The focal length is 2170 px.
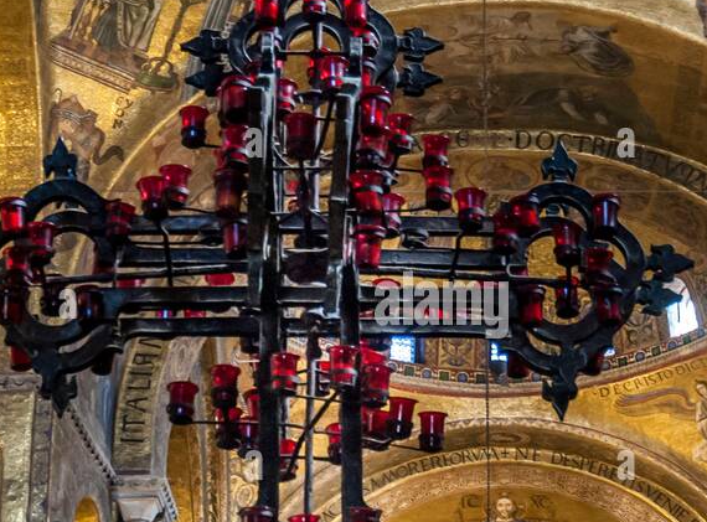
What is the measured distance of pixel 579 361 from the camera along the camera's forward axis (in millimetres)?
9722

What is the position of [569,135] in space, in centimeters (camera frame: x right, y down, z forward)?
(209, -121, 2101)

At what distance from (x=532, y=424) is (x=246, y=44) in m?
17.2

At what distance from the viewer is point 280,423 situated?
9834 mm

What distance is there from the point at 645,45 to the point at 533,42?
1047 millimetres

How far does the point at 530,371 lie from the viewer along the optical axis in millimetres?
10274

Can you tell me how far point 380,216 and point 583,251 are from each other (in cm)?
97

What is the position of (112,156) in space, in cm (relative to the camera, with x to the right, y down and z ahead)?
(-202, -87, 1838)

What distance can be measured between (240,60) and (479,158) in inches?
454

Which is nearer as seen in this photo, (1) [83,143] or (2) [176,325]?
(2) [176,325]

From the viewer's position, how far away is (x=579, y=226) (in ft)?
33.4

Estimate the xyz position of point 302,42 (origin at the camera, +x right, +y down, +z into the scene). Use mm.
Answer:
(-431, -1836, 18452)

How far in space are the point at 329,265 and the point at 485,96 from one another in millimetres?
11362

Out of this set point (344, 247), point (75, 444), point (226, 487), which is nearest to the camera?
point (344, 247)

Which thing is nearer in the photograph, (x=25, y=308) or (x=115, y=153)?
(x=25, y=308)

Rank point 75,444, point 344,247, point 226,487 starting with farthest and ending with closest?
point 226,487 → point 75,444 → point 344,247

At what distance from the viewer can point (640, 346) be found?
26127 mm

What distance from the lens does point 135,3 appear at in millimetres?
18461

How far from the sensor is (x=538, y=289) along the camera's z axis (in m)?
9.87

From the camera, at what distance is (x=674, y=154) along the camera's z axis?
20652 mm

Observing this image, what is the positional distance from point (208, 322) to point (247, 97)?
1.11 m

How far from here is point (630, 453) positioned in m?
26.5

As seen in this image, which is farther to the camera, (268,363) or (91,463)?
(91,463)
